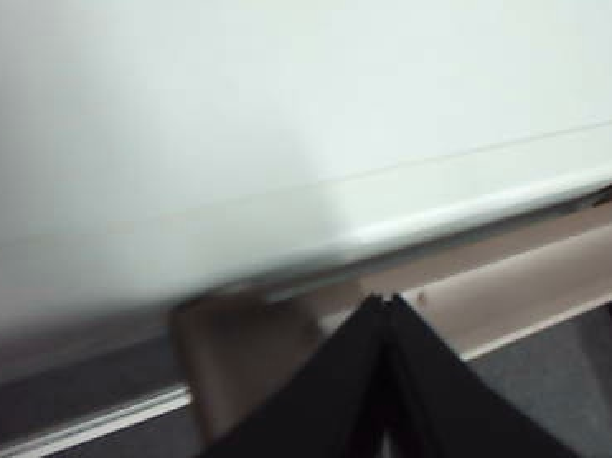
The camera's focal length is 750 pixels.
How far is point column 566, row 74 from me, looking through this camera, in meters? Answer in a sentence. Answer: I'd estimate 0.175 m.
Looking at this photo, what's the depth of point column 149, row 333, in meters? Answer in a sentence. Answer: I'd say 0.144 m.
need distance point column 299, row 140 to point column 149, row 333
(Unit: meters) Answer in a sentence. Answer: It's about 0.045 m.
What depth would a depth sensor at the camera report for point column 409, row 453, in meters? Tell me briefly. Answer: Roughly 0.099 m from the viewpoint.
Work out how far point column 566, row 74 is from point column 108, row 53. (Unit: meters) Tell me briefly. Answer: ~0.107 m
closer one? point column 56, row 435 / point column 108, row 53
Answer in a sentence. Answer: Point column 108, row 53 is nearer.
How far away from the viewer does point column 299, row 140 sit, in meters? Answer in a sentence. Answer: The camera is 0.139 m from point column 299, row 140.
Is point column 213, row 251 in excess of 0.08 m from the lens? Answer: yep
